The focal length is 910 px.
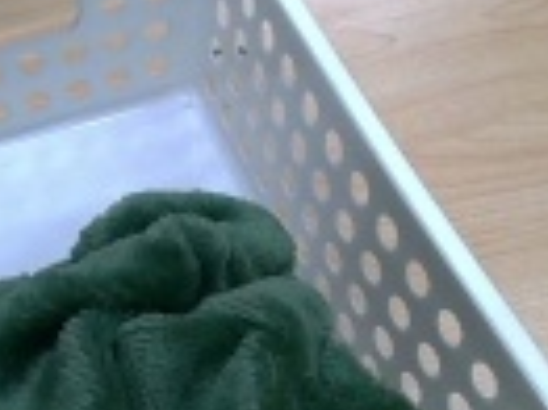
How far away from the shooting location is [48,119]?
0.985 ft

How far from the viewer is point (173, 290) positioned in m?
0.175

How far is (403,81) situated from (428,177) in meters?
0.043

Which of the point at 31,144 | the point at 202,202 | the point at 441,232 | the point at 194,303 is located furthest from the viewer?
the point at 31,144

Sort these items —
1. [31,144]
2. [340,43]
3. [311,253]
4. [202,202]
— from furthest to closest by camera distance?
1. [340,43]
2. [31,144]
3. [311,253]
4. [202,202]

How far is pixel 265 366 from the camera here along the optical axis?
15.6 centimetres

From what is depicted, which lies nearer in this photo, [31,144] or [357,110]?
[357,110]

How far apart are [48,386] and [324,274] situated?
11.7 centimetres

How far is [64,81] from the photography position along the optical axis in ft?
0.960

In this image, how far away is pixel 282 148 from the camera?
26.5cm

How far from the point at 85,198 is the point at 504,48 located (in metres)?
0.167

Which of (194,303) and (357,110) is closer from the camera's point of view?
(194,303)

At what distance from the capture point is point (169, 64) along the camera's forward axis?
0.306 m

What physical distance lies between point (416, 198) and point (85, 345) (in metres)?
0.089

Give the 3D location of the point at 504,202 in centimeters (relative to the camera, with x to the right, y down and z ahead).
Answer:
(7.3, 0.0, 31.3)

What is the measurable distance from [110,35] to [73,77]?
0.018 meters

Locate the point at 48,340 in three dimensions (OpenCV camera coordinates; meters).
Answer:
(-0.042, 0.025, 0.164)

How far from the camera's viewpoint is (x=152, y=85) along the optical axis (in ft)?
1.018

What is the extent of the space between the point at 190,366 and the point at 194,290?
0.079 ft

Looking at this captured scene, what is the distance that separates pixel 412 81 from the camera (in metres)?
0.342

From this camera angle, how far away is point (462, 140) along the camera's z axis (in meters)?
0.328

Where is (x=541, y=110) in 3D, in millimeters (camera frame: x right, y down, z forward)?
(91, -32, 340)
